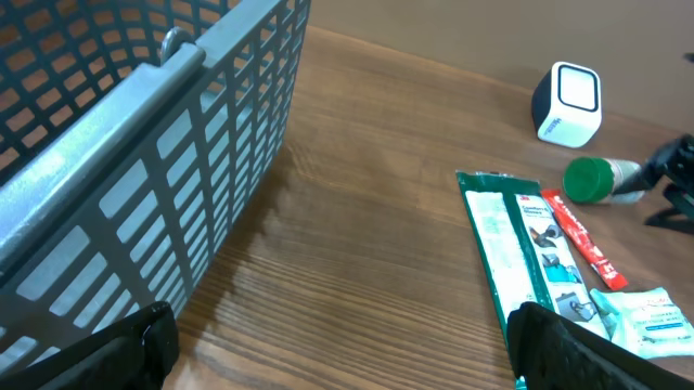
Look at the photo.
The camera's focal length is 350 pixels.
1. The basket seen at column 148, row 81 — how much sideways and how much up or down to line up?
It needs 7.8 cm left and 5.2 cm up.
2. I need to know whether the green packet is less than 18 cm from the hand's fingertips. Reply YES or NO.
NO
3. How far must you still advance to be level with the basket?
The basket: 7.2 cm.
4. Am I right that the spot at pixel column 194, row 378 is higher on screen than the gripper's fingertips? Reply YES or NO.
NO.
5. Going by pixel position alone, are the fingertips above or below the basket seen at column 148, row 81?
In the frame, the fingertips are below the basket seen at column 148, row 81.
